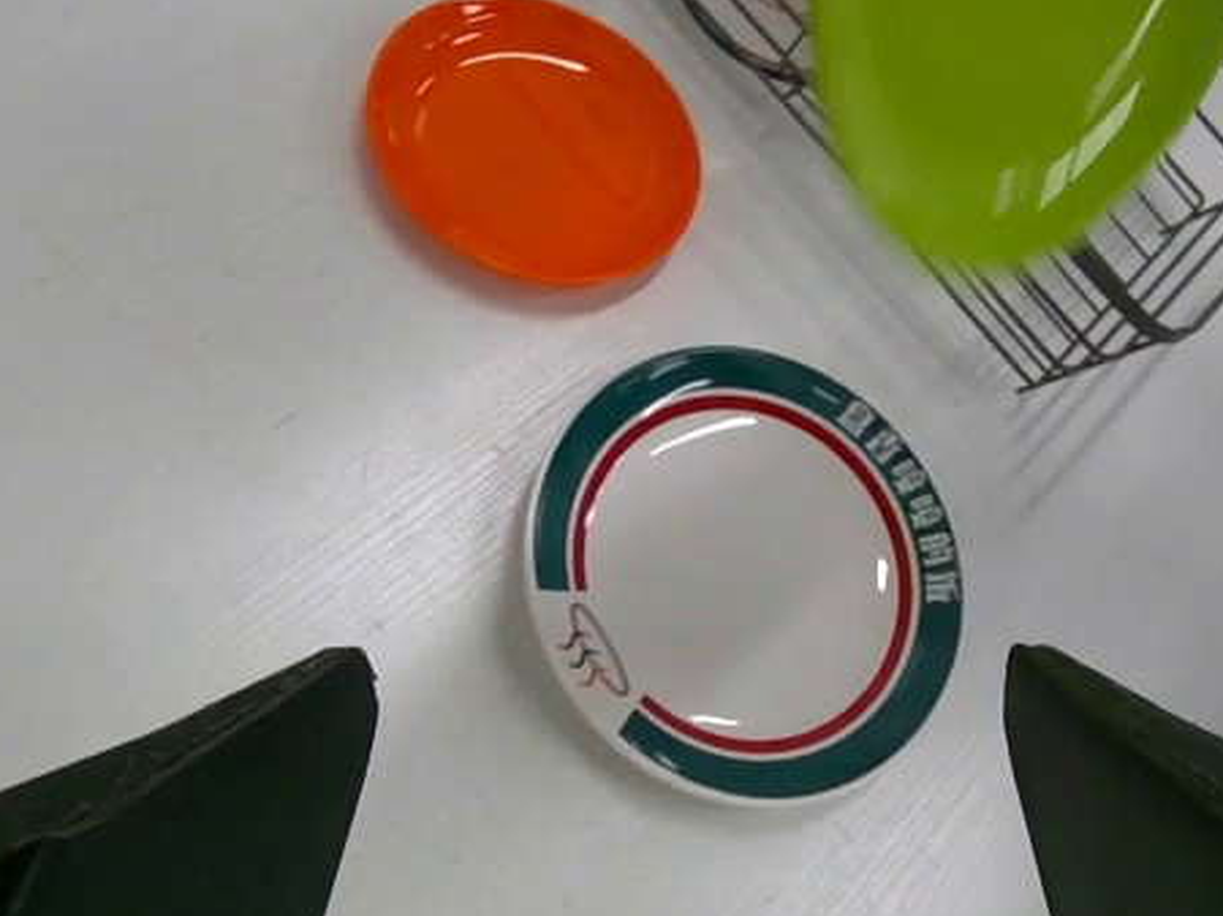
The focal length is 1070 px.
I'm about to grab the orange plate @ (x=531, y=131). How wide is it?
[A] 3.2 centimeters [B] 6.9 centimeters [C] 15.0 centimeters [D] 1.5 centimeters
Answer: C
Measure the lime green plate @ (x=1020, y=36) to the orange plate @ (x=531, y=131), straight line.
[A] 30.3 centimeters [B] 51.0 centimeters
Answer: A
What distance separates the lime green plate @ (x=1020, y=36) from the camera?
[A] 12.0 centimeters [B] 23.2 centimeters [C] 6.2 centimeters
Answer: B
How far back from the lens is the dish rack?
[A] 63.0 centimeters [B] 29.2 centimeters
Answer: A
